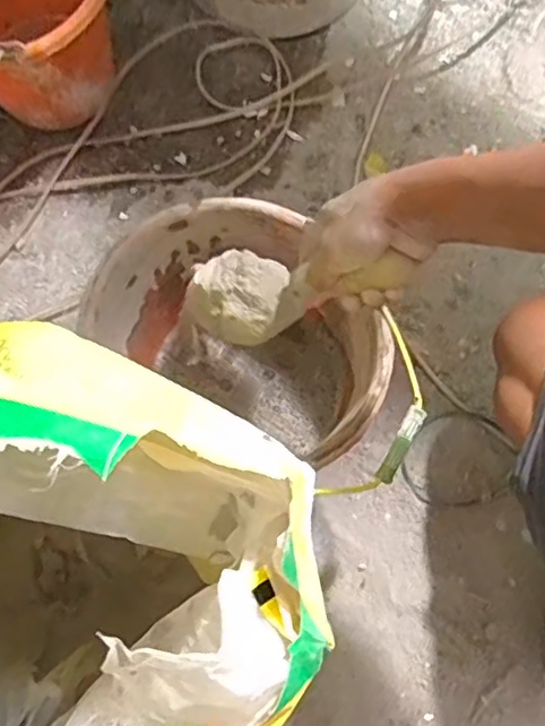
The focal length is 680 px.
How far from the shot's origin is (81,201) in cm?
94.1

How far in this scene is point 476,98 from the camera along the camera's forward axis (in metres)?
0.974

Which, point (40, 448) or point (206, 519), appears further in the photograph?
point (206, 519)

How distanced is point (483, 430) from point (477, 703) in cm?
31.2

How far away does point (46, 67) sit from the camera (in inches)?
34.04

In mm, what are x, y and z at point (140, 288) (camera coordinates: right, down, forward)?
(-132, -70, 723)

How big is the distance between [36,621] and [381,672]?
0.364m

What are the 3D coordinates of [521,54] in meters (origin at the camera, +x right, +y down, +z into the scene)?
(0.345, -0.414, 0.995)

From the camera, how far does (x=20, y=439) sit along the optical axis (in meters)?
0.322

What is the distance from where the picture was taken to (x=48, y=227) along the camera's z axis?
92.8 cm

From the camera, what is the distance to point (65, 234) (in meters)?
0.924

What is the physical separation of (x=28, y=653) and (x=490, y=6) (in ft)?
3.323

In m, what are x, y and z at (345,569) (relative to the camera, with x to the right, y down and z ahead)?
(0.083, 0.237, 0.748)

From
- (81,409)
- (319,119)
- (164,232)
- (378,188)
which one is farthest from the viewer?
(319,119)

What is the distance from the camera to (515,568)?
74.2cm

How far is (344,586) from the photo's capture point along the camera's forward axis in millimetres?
741

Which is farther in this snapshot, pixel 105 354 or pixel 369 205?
pixel 369 205

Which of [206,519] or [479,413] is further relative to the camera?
[479,413]

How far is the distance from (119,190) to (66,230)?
8.6 centimetres

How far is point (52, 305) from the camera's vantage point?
2.913 ft

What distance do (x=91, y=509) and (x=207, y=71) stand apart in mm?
776

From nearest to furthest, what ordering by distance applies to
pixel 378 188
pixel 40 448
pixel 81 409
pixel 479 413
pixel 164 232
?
pixel 40 448, pixel 81 409, pixel 378 188, pixel 164 232, pixel 479 413

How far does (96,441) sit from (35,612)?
395 mm
